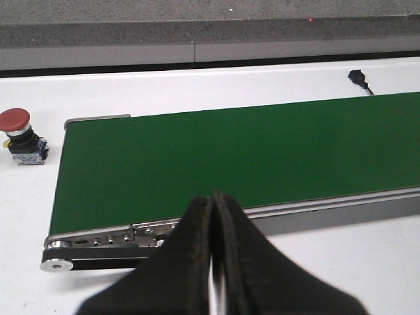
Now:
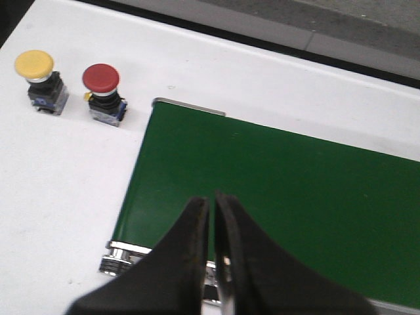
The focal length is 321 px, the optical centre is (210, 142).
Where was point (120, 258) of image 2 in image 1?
[59, 246]
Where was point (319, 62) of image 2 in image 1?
[209, 67]
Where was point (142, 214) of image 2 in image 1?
[73, 208]
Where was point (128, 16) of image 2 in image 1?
[35, 78]
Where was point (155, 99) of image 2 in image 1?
[66, 122]
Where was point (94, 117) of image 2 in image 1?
[19, 163]
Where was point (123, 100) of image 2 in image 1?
[41, 138]
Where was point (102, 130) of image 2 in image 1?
[30, 171]
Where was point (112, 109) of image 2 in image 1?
[32, 147]
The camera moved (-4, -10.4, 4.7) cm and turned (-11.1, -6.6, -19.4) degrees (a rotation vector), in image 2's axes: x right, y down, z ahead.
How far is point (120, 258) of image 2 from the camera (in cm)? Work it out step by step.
In image 1: (59, 246)
Lens distortion: small
With the camera's turn undone = (59, 246) rotated by (11.1, 6.6, 19.4) degrees = (91, 133)
Disparity in y = 133 - 258 = -125 px
Pixels from centre = 133 - 142 = -9 px
Depth = (focal length * move down - pixels from centre * move ahead) / disparity = (321 * (-10.4) - (-9) * 4.7) / (-125) = (-3338.4 - (-42.3)) / (-125) = -3296.1 / (-125) = 26.4 cm
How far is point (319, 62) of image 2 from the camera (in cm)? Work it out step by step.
In image 1: (209, 67)
Lens distortion: small
With the camera's turn undone = (209, 67) rotated by (11.1, 6.6, 19.4) degrees = (285, 8)
Disparity in y = 8 - 62 = -54 px
Pixels from centre = 8 - 142 = -134 px
Depth = (focal length * move down - pixels from centre * move ahead) / disparity = (321 * (-10.4) - (-134) * 4.7) / (-54) = (-3338.4 - (-629.8)) / (-54) = -2708.6 / (-54) = 50.2 cm
